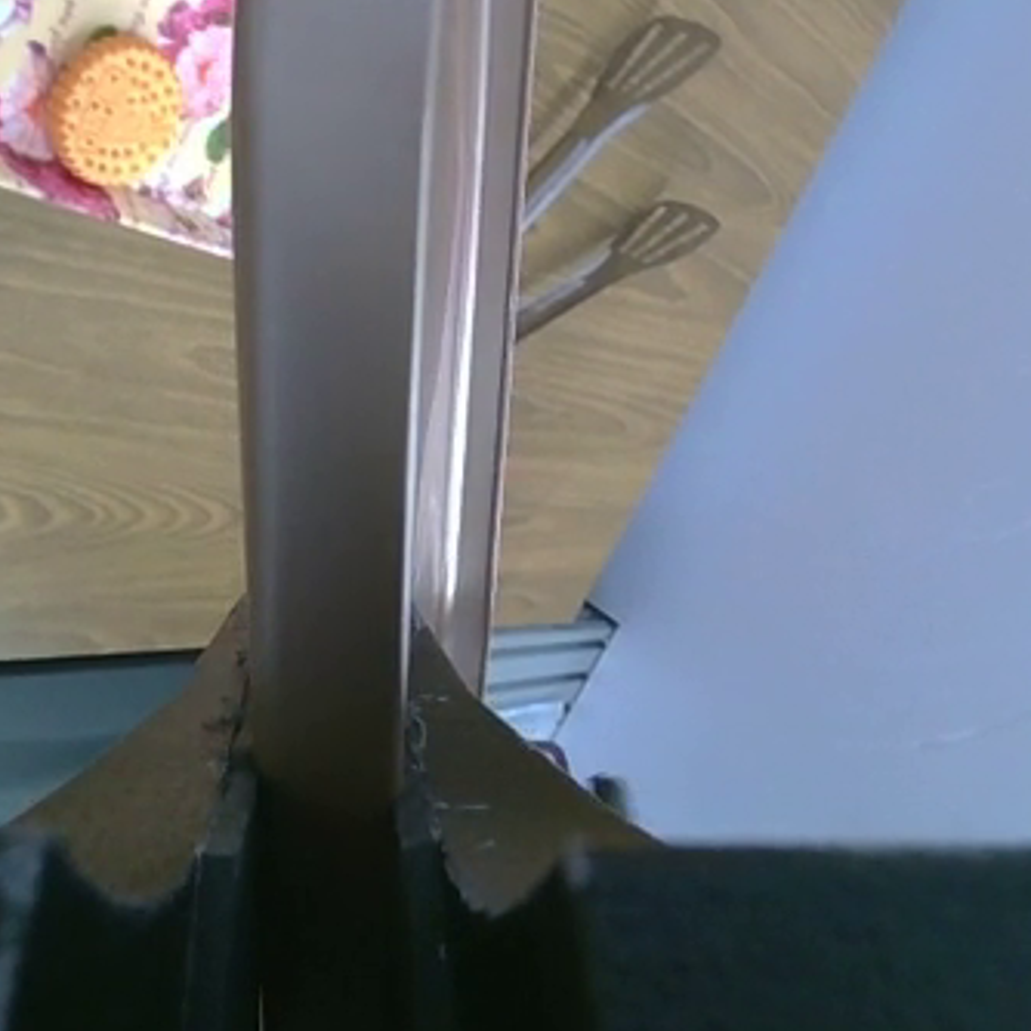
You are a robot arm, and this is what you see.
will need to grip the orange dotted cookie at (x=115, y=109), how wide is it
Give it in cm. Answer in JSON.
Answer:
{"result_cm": 4.8}
